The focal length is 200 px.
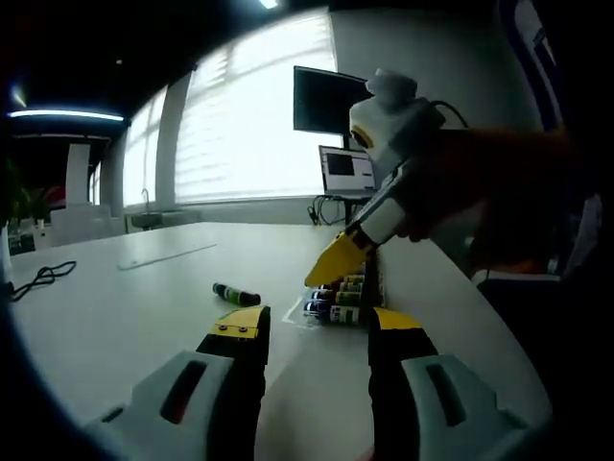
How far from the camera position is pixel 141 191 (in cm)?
233.6

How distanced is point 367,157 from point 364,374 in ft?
4.08

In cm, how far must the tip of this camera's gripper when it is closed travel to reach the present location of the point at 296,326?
8.5

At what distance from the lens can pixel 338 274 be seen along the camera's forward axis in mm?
160

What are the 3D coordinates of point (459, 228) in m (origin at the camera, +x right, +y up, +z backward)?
(0.973, 0.006, -1.118)

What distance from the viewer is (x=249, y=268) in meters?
0.40

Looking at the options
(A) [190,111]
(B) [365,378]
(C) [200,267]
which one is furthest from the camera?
(A) [190,111]

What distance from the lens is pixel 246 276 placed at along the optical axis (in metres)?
0.35

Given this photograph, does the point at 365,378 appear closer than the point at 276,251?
Yes

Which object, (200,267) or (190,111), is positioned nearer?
(200,267)

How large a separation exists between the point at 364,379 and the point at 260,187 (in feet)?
5.29

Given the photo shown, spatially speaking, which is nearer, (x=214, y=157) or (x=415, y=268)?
(x=415, y=268)

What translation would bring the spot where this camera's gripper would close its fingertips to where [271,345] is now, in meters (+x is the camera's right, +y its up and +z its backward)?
(-0.036, -0.054, -0.035)

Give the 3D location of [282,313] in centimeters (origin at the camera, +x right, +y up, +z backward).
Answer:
(-3.6, -9.7, -21.9)

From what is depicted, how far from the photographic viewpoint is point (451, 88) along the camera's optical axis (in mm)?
1006

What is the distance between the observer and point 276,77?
4.772ft

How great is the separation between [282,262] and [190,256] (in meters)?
0.27

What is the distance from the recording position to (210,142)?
1753 mm

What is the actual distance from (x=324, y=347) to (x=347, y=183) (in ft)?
3.25

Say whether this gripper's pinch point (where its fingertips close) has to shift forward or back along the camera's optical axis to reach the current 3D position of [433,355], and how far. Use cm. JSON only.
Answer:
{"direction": "back", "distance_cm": 6.2}

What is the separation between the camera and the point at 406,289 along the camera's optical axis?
26.3 centimetres

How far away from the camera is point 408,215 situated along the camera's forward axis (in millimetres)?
134

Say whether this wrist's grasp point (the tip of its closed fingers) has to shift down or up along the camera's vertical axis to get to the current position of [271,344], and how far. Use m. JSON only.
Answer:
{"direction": "down", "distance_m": 0.054}

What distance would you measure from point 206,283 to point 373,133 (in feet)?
1.06

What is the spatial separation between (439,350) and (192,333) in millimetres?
232

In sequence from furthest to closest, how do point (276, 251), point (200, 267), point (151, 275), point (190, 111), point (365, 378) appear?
1. point (190, 111)
2. point (276, 251)
3. point (200, 267)
4. point (151, 275)
5. point (365, 378)

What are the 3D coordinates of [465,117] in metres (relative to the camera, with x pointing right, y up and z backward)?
(1.108, 0.810, -1.009)
